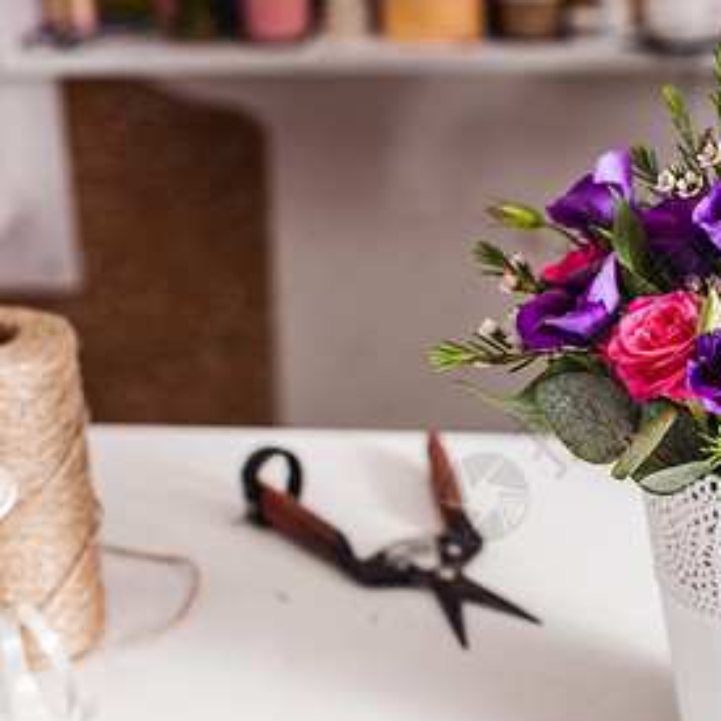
Q1. Can the hand, opened 16cm, get around the scissors? Answer yes or no.
A1. yes

Q2. Distance of the scissors from the lens? (in centimetres)
A2. 118.5cm

